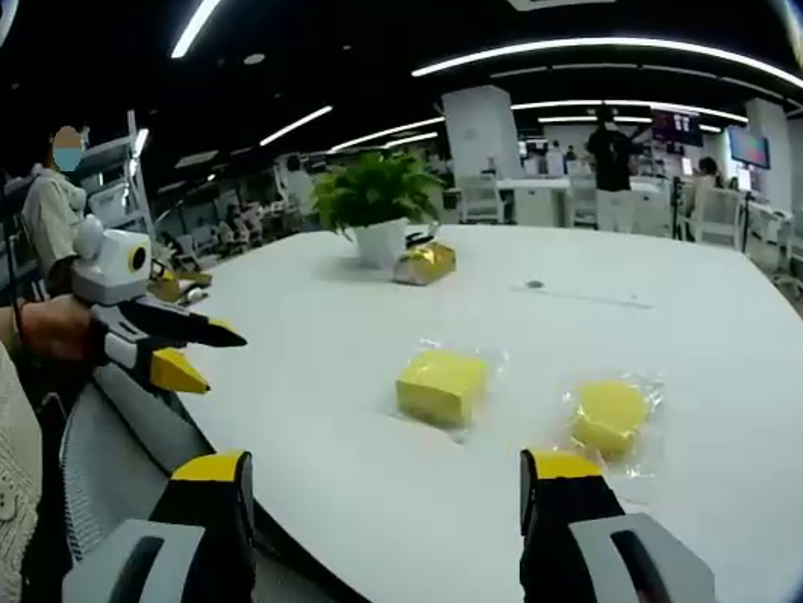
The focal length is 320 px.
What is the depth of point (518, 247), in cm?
86.5
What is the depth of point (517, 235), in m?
1.00
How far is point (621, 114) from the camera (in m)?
3.70
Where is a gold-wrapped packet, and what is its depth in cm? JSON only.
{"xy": [432, 259], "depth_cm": 71.6}
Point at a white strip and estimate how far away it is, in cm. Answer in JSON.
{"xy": [328, 108], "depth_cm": 456.0}
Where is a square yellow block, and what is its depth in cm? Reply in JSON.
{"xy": [441, 384], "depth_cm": 32.6}
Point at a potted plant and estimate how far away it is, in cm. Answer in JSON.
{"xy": [371, 197], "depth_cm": 73.9}
